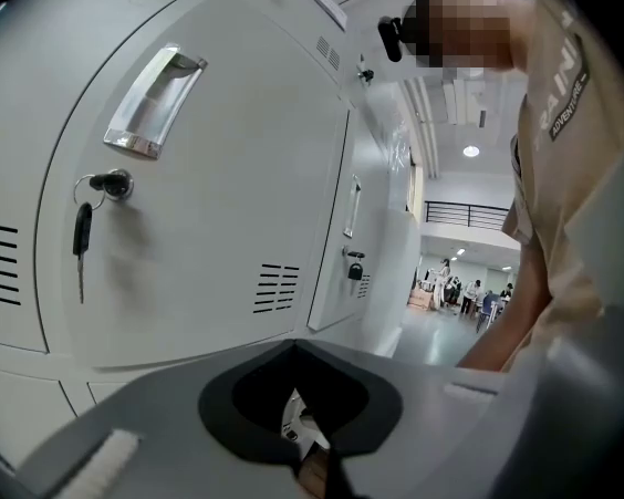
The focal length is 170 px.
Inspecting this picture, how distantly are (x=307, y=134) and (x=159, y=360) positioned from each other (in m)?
0.292

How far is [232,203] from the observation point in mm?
137

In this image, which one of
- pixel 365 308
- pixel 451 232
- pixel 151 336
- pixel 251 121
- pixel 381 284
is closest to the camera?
pixel 151 336

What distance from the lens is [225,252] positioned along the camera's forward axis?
0.139 meters

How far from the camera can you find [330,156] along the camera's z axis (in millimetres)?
229

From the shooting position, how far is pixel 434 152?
11.938ft

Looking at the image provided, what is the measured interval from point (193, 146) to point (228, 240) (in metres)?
0.085

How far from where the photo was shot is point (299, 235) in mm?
210

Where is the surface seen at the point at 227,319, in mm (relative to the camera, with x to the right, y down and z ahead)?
(-87, 72, 150)

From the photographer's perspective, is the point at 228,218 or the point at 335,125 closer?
the point at 228,218

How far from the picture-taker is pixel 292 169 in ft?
0.597

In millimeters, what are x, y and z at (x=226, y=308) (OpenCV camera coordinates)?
(-85, 58, 147)

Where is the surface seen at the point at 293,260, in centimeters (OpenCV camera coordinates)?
(-2.3, 1.4, 21.0)

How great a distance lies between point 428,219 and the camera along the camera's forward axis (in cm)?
461.3

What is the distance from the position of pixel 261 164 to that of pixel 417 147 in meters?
4.933

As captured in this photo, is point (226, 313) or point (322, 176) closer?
point (226, 313)

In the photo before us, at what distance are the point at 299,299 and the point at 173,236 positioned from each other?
178mm

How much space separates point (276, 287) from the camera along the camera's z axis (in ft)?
0.637

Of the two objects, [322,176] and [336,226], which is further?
[336,226]

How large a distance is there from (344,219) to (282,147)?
0.148 m

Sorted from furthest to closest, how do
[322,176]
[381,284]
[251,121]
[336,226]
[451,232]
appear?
[451,232] > [381,284] > [336,226] > [322,176] > [251,121]

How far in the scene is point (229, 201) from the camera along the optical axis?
134mm
